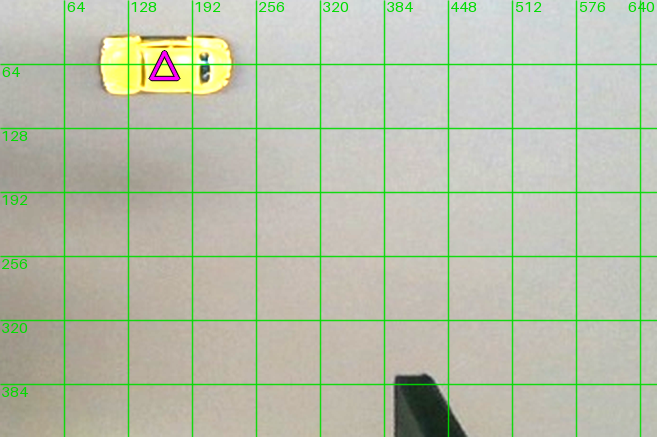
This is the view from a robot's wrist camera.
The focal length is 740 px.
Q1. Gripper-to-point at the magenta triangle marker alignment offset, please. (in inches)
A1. 1.4 left, 2.1 up

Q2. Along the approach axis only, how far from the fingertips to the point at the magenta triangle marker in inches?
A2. 17.1

